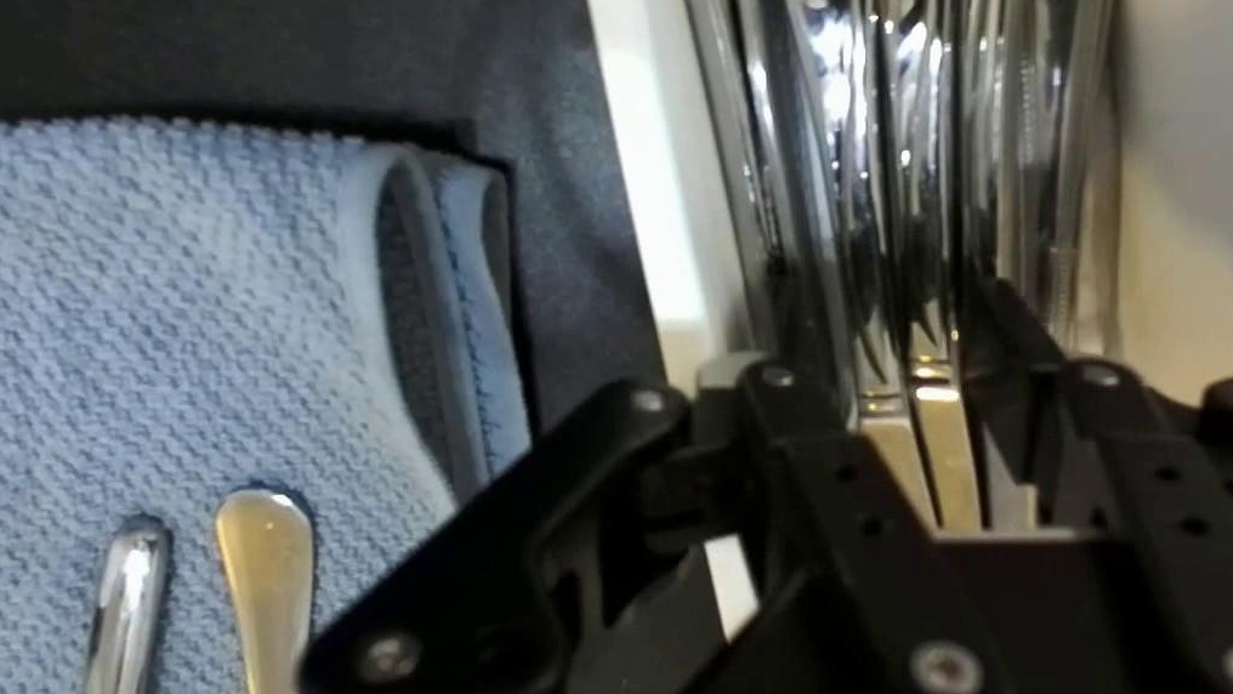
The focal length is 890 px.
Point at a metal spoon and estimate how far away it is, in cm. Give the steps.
Position in the image: (260, 519)
Edges: (231, 599), (312, 583)
Size in pixels = √((312 - 231)² + (599 - 583)²) = 83 px
Actual size ≈ 1.9 cm
Distance = focal length · actual size / size in pixels = 890 · 1.9 / 83 = 20.4 cm
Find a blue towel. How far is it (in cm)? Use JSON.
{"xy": [227, 283], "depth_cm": 17.1}
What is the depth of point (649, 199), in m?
0.141
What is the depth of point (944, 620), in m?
0.074
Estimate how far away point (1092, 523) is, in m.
0.104
